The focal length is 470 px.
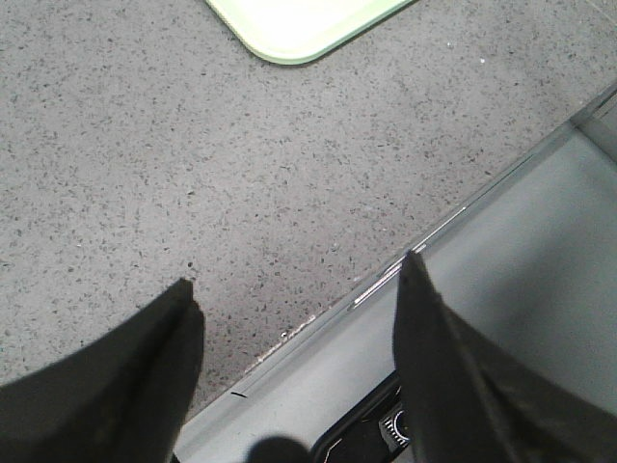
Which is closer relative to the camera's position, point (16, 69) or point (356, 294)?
point (356, 294)

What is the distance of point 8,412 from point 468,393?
70mm

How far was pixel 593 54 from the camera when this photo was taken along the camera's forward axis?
1.091 feet

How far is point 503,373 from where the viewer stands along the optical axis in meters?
0.077

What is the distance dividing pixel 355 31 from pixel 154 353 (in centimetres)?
27.5

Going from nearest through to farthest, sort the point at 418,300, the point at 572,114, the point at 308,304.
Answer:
the point at 418,300 < the point at 308,304 < the point at 572,114

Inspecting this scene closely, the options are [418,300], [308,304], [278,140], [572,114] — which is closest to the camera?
[418,300]

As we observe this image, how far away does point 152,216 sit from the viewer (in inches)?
10.38

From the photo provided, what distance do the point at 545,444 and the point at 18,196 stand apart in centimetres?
27.8

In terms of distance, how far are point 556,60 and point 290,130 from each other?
0.193 m

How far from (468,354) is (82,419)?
0.062 m

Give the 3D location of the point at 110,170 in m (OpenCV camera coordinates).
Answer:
(-0.114, -0.023, 0.272)

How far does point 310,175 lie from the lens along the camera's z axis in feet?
0.921

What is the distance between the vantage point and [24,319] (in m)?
0.238

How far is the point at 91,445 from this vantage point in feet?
0.228

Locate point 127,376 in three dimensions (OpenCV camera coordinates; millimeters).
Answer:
(-30, 27, 79)

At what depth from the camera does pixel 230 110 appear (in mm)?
293

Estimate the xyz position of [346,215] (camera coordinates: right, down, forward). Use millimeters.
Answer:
(21, 3, 272)

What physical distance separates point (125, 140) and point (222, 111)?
0.059m

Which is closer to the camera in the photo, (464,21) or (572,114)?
(572,114)

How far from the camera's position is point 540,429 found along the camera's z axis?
0.065m

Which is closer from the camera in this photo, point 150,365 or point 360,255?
point 150,365

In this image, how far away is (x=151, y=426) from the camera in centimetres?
9.0
